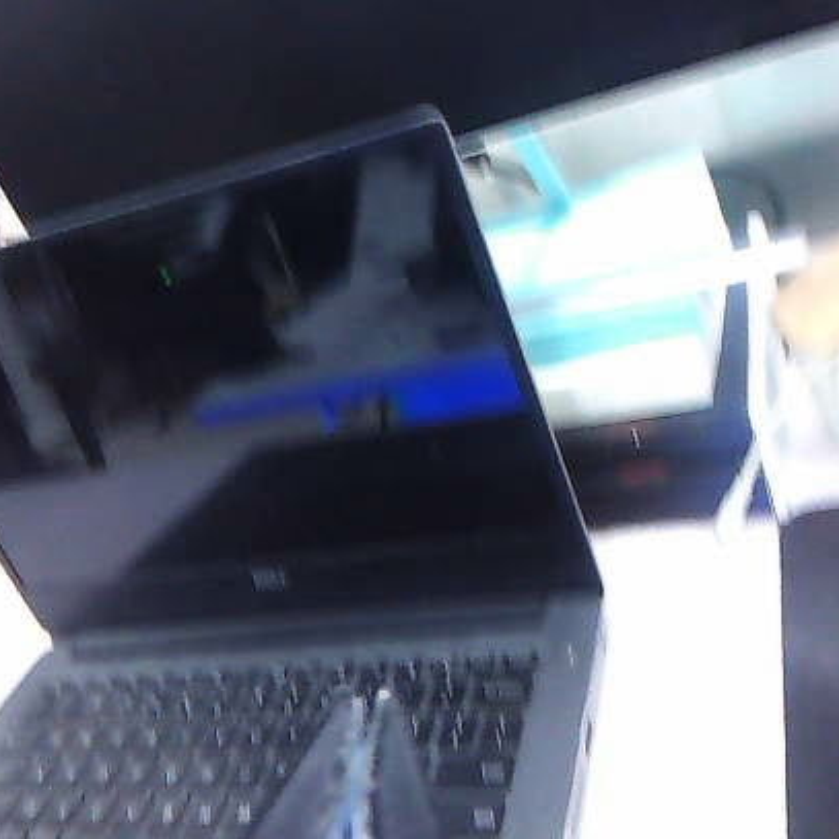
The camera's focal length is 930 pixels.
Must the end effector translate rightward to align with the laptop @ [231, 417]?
no
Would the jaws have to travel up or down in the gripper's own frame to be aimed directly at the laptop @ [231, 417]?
down
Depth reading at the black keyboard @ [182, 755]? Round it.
41 centimetres
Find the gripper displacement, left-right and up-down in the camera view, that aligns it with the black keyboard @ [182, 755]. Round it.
left by 12 centimetres, down by 29 centimetres
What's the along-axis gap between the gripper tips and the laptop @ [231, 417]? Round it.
28 centimetres
